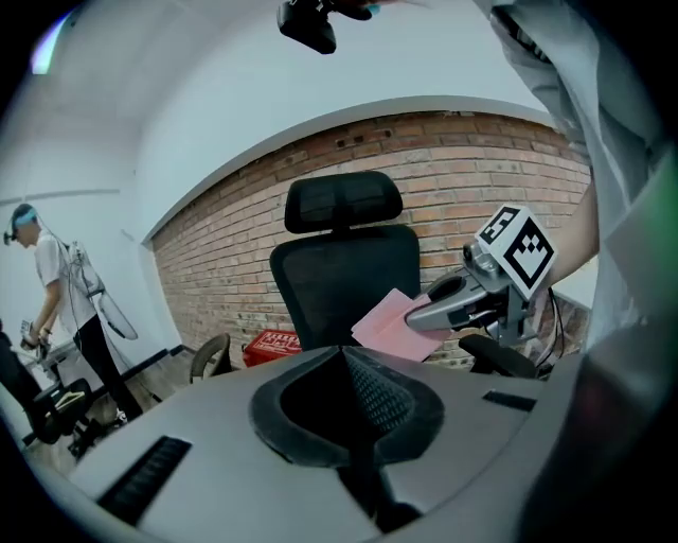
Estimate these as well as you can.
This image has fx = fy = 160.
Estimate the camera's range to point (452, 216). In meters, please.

About 0.533 meters

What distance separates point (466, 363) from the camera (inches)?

About 24.6 inches

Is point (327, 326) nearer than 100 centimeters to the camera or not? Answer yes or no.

Yes

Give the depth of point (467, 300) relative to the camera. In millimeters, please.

About 147 millimeters

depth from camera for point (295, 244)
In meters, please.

About 0.531 meters

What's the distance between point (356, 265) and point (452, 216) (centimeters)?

About 43.0 centimeters

